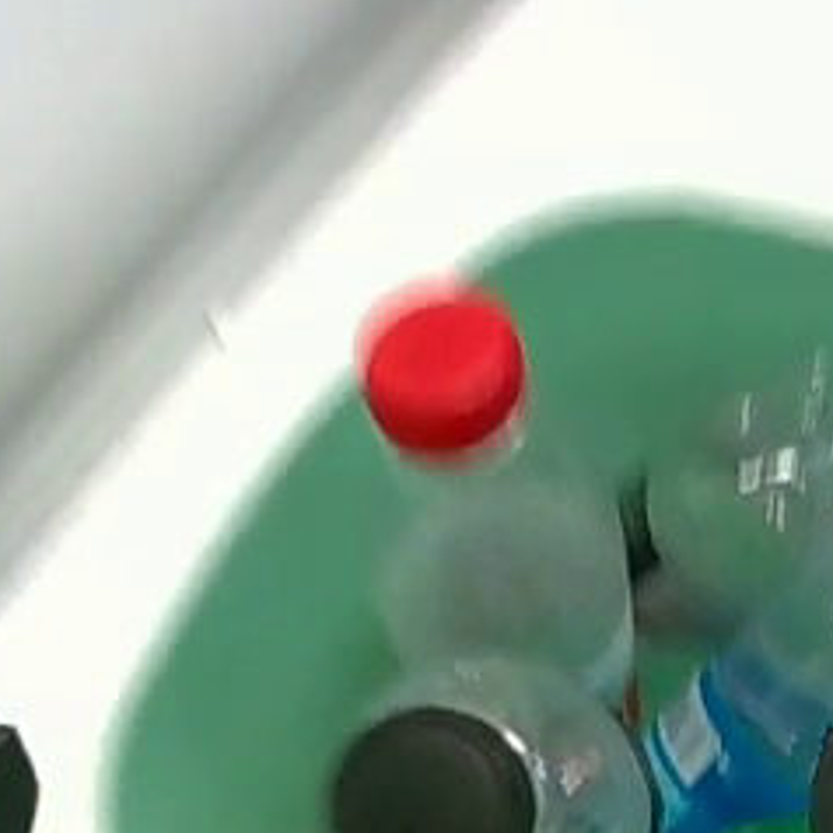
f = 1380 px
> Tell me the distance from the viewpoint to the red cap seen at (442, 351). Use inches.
about 10.5 inches
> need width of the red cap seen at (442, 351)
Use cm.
about 3.2 centimetres
